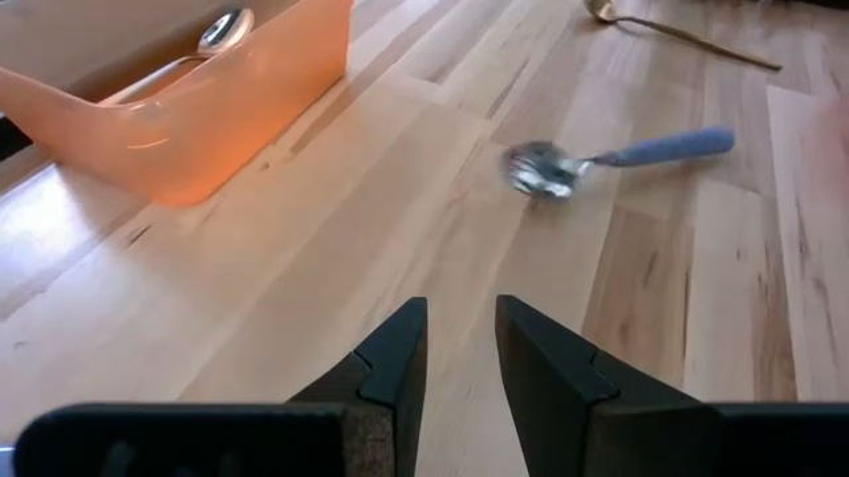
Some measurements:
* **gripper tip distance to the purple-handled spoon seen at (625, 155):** 0.200m.
